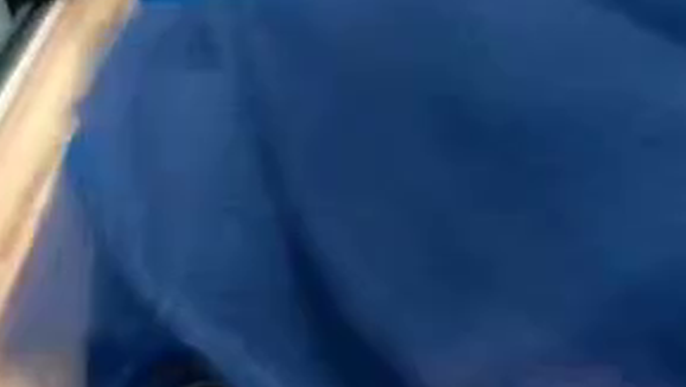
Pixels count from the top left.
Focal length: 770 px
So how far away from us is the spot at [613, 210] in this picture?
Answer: ~4.0 in
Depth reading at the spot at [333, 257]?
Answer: ~3.8 in
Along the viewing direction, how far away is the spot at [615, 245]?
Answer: ~4.0 in
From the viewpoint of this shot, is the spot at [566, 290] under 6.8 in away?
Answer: yes
